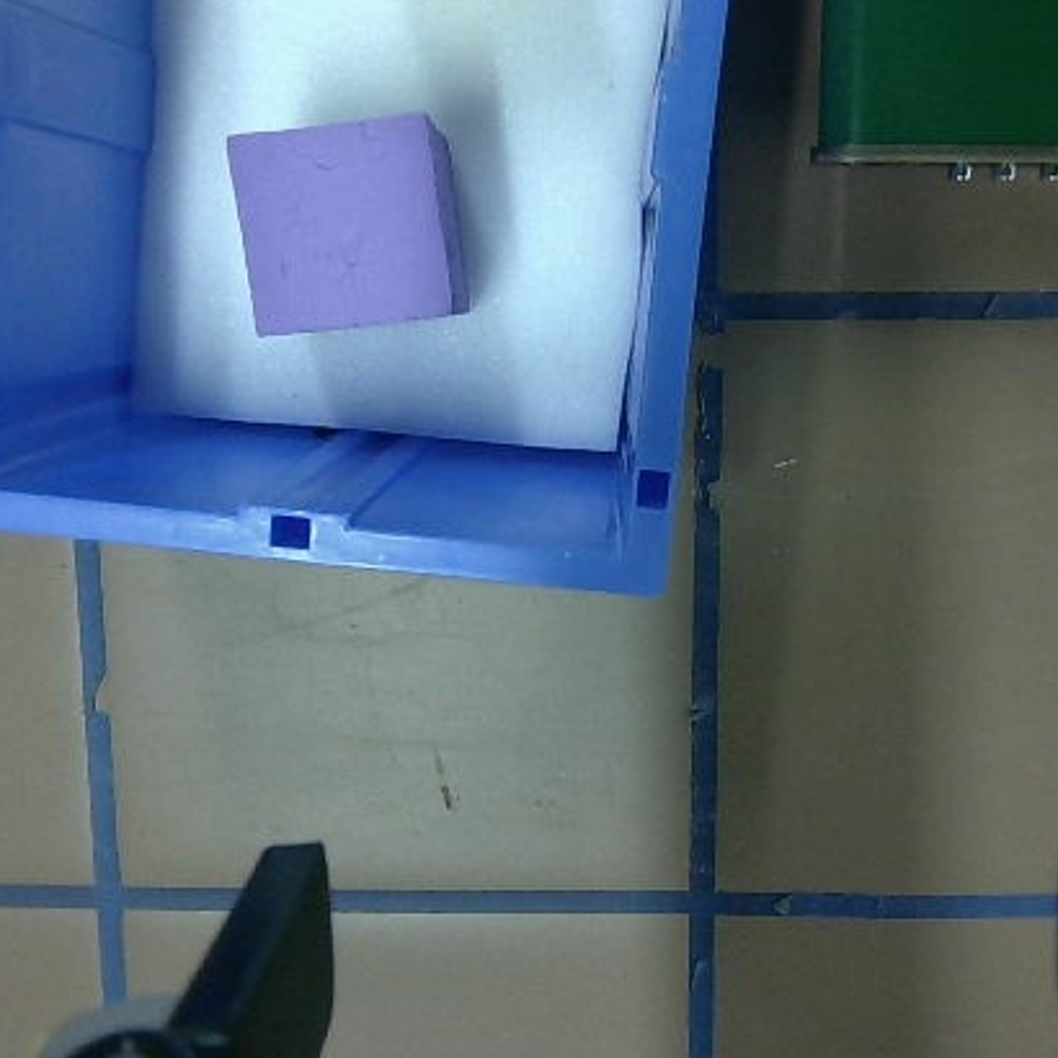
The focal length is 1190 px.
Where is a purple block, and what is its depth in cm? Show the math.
Pixel: (347, 220)
Edges: (335, 125), (361, 327)
Size in the image = sqrt((361 - 335)**2 + (327 - 125)**2) = 204 px
Physical size ~ 5.9 cm
Depth = focal length * physical size / size in the image = 1190 * 5.9 / 204 = 34.4 cm
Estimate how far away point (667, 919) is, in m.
0.481
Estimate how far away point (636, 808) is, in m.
0.474
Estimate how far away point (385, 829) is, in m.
0.479
